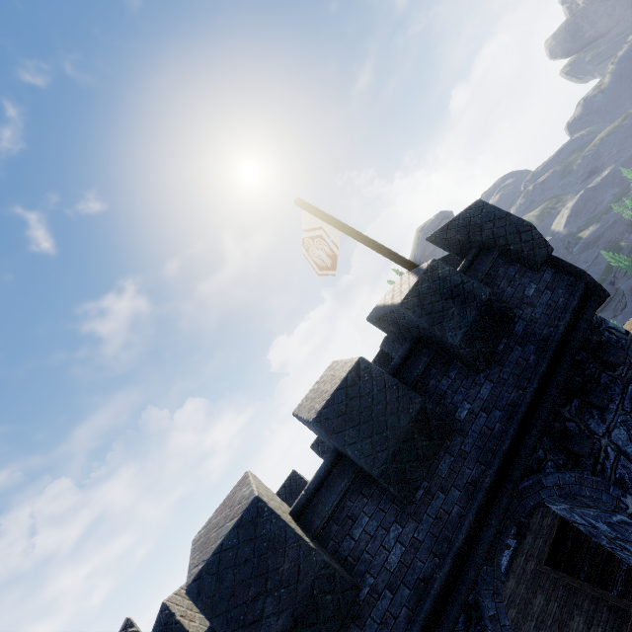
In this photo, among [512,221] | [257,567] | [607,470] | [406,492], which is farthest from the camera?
[512,221]

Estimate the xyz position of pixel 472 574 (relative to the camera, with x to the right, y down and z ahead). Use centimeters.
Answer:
(219, 362, 443)

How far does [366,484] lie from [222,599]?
235cm

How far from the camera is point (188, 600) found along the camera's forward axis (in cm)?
662

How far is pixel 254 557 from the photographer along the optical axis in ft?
13.4

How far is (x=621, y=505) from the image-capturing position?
505 cm

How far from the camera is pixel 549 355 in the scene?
568cm

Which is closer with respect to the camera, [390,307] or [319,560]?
[319,560]

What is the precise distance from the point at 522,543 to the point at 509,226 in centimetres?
1129

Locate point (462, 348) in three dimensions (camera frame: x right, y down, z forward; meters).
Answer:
(2.47, 0.54, 5.33)

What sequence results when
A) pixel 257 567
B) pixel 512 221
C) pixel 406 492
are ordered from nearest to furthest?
pixel 257 567 < pixel 406 492 < pixel 512 221

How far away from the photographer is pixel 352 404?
4902 mm

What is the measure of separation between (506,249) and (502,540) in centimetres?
531

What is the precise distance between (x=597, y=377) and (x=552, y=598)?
7.25 meters

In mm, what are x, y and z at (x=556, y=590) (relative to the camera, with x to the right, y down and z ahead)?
(6688, 7622, 8789)

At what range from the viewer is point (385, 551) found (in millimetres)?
4504

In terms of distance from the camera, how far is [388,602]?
4258mm

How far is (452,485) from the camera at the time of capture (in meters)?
4.85

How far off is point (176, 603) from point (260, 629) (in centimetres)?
384

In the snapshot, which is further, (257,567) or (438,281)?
(438,281)

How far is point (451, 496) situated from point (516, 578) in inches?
365

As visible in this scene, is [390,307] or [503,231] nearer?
[390,307]

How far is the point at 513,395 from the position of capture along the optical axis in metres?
5.43
